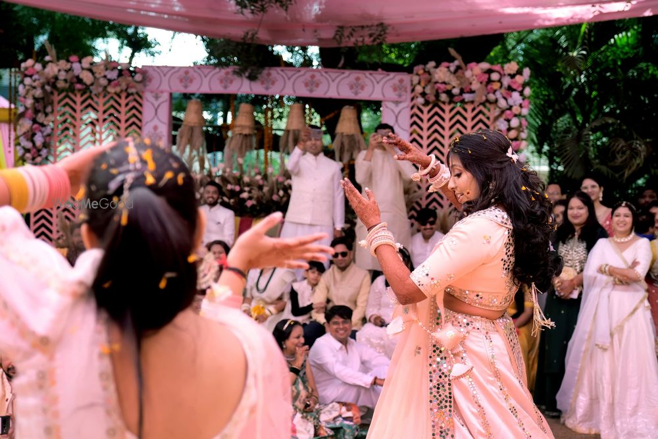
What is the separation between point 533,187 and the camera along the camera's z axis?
2.91 metres

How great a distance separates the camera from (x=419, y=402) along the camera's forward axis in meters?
2.82

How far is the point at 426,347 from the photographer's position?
2895mm

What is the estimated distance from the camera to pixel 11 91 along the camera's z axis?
8.59 meters

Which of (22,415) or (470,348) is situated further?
(470,348)

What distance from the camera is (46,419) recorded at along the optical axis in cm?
151

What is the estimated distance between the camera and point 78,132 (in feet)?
27.4

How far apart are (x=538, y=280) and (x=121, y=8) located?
532 cm

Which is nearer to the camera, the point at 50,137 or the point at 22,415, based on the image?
the point at 22,415

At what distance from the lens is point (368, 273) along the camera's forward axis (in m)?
6.97

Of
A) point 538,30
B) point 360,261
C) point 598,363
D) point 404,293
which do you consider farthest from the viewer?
point 538,30

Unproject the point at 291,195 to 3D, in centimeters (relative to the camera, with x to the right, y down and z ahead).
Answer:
(-36, -24, 776)

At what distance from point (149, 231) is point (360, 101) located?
27.8ft

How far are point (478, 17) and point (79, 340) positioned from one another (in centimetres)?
603

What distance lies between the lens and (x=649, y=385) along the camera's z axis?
19.3 ft

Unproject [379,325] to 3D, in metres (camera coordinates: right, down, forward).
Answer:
(0.42, 0.87, 6.57)

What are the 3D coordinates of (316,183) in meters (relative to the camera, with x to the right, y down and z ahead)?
(-0.12, -0.35, 7.63)

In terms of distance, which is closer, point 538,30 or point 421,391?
point 421,391

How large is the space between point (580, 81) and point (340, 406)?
6276mm

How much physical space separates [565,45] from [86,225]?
963 cm

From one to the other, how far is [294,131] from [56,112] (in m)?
2.50

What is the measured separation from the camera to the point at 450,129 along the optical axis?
8297 mm

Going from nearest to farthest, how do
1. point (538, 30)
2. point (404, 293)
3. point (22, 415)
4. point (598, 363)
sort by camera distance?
1. point (22, 415)
2. point (404, 293)
3. point (598, 363)
4. point (538, 30)
